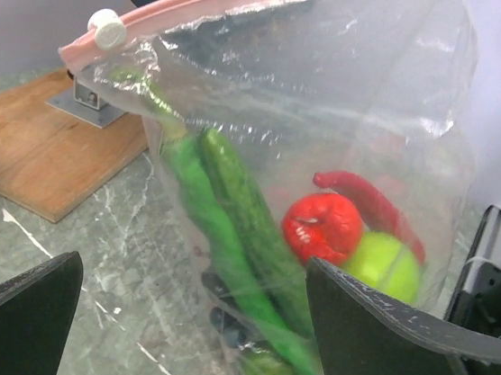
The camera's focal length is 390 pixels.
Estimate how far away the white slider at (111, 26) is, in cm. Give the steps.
Real size ≈ 1.5 cm
Edge pixels: (94, 35), (121, 21)
Apparent size = √((121 - 94)² + (35 - 21)²) = 30 px
Distance from the camera = focal length · real size / apparent size = 390 · 1.5 / 30 = 19.5 cm
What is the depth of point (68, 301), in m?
0.135
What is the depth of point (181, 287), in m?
0.401
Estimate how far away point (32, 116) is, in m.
0.532
